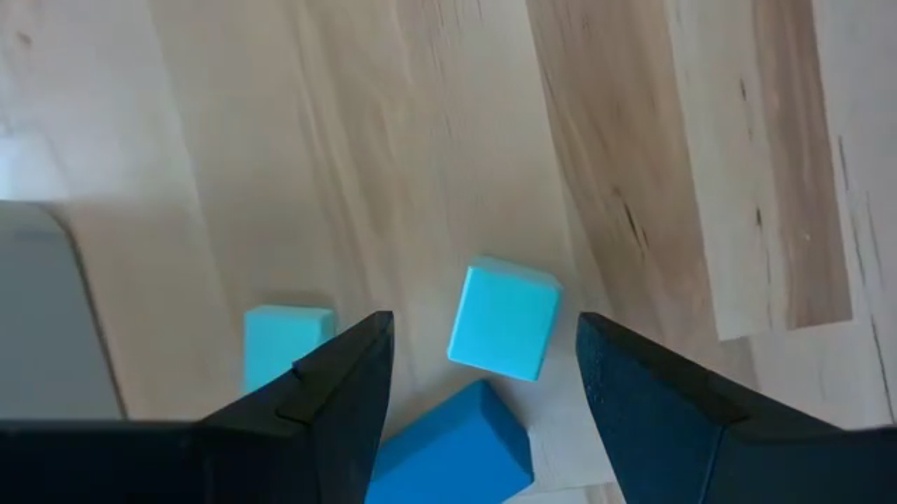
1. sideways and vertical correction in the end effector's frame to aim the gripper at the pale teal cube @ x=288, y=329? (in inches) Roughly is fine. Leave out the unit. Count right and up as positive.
[-3, -1]
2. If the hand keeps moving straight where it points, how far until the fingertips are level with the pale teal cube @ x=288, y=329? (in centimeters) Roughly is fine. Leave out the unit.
4
